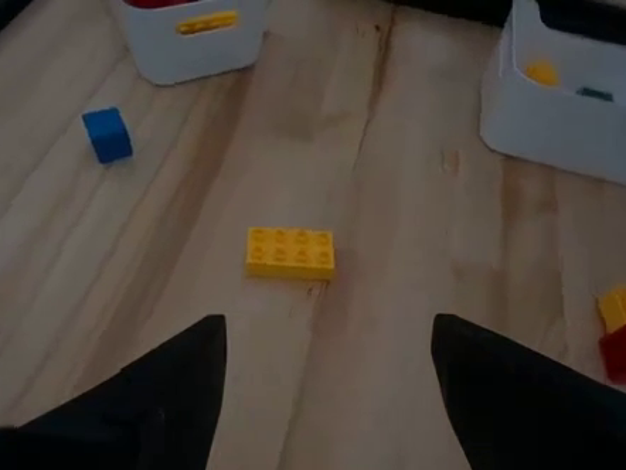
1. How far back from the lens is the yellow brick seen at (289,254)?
33.4 cm
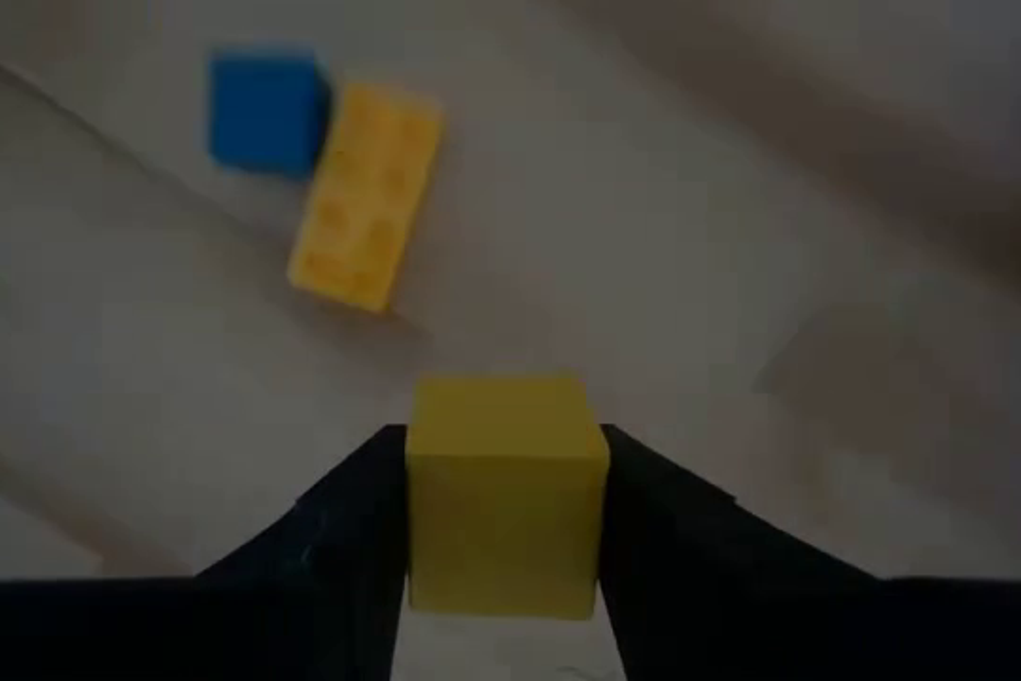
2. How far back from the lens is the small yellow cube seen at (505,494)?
8.7 cm
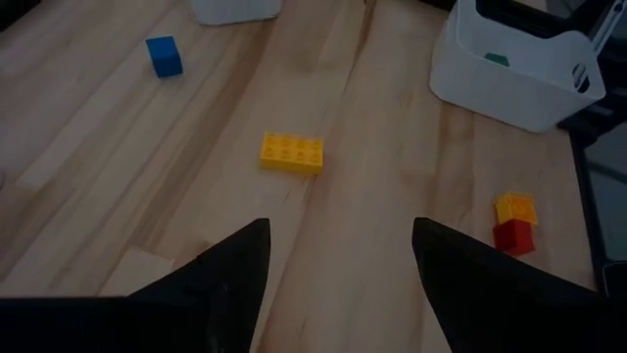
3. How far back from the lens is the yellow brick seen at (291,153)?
32.8 cm
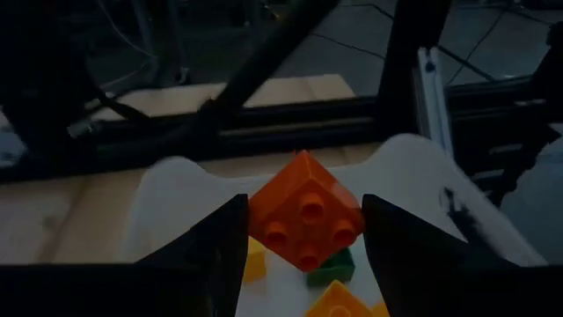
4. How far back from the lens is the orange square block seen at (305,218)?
9.4 cm
